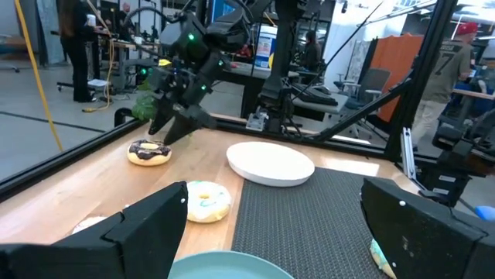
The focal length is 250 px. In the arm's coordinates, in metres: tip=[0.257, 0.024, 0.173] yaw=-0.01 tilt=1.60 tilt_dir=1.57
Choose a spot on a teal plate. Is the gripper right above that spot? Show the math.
Teal plate: at (219, 264)
Spot straight below the gripper: below the picture
Error right in the picture ≈ -0.018 m
Error up in the picture ≈ 0.127 m
Picture right, in the arm's axes = (cos(yaw), sin(yaw)) = (cos(-0.01), sin(-0.01)) = (1.000, -0.010)
Picture up, in the arm's axes = (-sin(yaw), cos(yaw)) = (0.010, 1.000)
Move = error right × picture right + error up × picture up = -0.018 × (1.000, -0.010) + 0.127 × (0.010, 1.000) = (-0.017, 0.127) m
New position = tip + move = (0.257, 0.024) + (-0.017, 0.127) = (0.240, 0.151) m
Length of the move = √((-0.017)² + 0.127²) = 0.128 m
Lined up (within 0.02 m)? 0.128 ≥ 0.02, so no
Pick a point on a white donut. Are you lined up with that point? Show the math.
White donut: at (210, 200)
Spot straight below the gripper: below the picture
Error right in the picture ≈ -0.046 m
Error up in the picture ≈ 0.236 m
Picture right, in the arm's axes = (cos(yaw), sin(yaw)) = (cos(-0.01), sin(-0.01)) = (1.000, -0.010)
Picture up, in the arm's axes = (-sin(yaw), cos(yaw)) = (0.010, 1.000)
Move = error right × picture right + error up × picture up = -0.046 × (1.000, -0.010) + 0.236 × (0.010, 1.000) = (-0.044, 0.236) m
New position = tip + move = (0.257, 0.024) + (-0.044, 0.236) = (0.213, 0.260) m
Length of the move = √((-0.044)² + 0.236²) = 0.240 m
Lined up (within 0.02 m)? 0.240 ≥ 0.02, so no
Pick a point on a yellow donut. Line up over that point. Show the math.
Yellow donut: at (148, 153)
Spot straight below the gripper: below the picture
Error right in the picture ≈ -0.186 m
Error up in the picture ≈ 0.354 m
Picture right, in the arm's axes = (cos(yaw), sin(yaw)) = (cos(-0.01), sin(-0.01)) = (1.000, -0.010)
Picture up, in the arm's axes = (-sin(yaw), cos(yaw)) = (0.010, 1.000)
Move = error right × picture right + error up × picture up = -0.186 × (1.000, -0.010) + 0.354 × (0.010, 1.000) = (-0.182, 0.356) m
New position = tip + move = (0.257, 0.024) + (-0.182, 0.356) = (0.075, 0.380) m
Length of the move = √((-0.182)² + 0.356²) = 0.400 m
Already lined up (within 0.02 m)? 0.400 ≥ 0.02, so no
